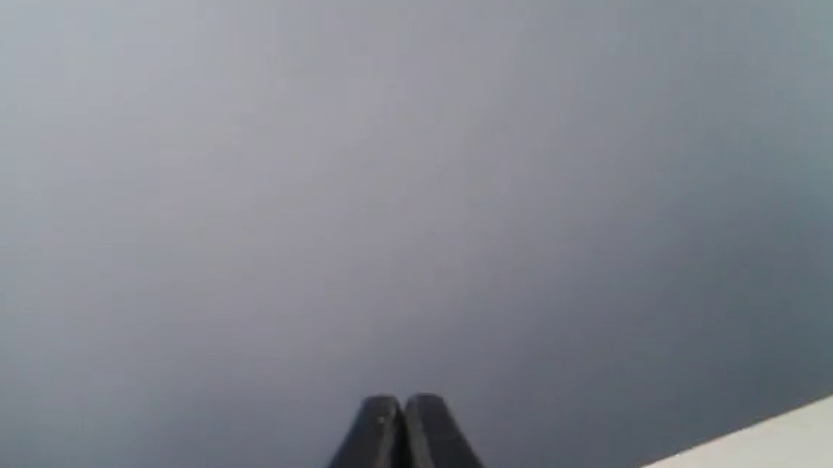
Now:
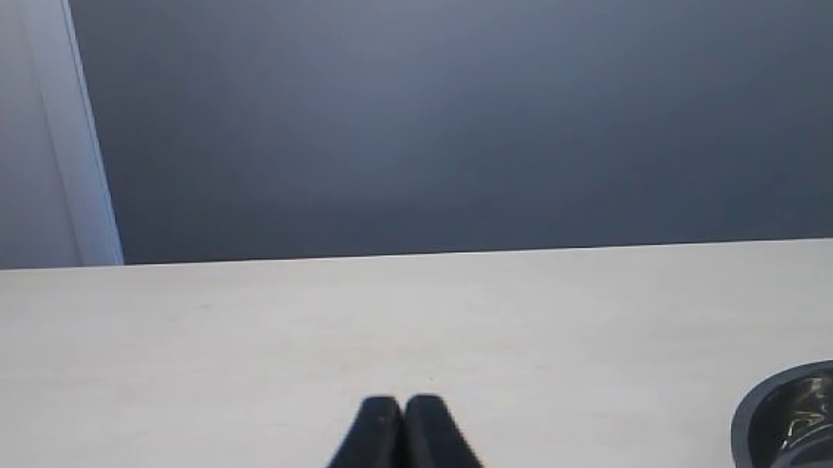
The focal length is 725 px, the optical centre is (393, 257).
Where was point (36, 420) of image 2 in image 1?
out of view
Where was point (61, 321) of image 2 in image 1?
out of view
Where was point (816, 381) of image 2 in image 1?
out of view
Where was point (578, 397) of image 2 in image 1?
out of view
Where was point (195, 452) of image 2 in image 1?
out of view
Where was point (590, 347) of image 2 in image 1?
out of view
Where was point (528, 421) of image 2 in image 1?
out of view
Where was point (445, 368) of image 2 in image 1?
out of view
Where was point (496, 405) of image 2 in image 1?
out of view
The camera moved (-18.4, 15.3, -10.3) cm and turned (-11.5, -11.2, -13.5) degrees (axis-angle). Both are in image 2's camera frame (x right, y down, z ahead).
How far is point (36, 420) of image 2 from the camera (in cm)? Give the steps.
In image 1: out of view, so can't triangulate
Depth by eye ≈ 50.5 cm
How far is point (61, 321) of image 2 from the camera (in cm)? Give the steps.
In image 1: out of view, so can't triangulate
Depth by eye ≈ 63.9 cm
